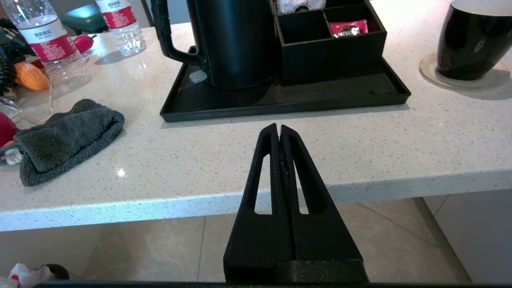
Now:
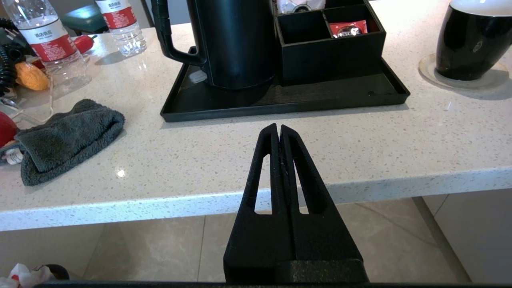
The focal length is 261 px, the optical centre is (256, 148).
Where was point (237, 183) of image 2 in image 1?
[237, 183]
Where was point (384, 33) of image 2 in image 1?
[384, 32]
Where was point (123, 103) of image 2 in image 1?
[122, 103]
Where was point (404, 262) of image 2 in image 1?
[404, 262]
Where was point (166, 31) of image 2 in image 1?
[165, 30]
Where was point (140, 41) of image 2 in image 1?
[139, 40]
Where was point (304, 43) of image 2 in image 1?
[304, 43]
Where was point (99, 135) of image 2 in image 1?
[99, 135]
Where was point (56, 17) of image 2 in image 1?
[55, 17]
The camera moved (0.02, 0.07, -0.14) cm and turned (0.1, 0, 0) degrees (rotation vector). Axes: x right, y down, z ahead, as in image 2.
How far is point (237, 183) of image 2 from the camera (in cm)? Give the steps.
Same point in image 1: (237, 183)
Lens distortion: small
With the camera's turn undone = (237, 183) rotated by (-0.1, 0, 0) degrees = (237, 183)
Disparity in x = 237 - 237 = 0 px, too small to triangulate
Depth by eye ≈ 29.5 cm
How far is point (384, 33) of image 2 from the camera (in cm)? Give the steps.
Same point in image 1: (384, 32)
Lens distortion: small
With the camera's turn undone = (384, 32) rotated by (-0.1, 0, 0) degrees = (384, 33)
Disparity in x = 384 - 384 = 0 px, too small to triangulate
Depth by eye ≈ 39.6 cm
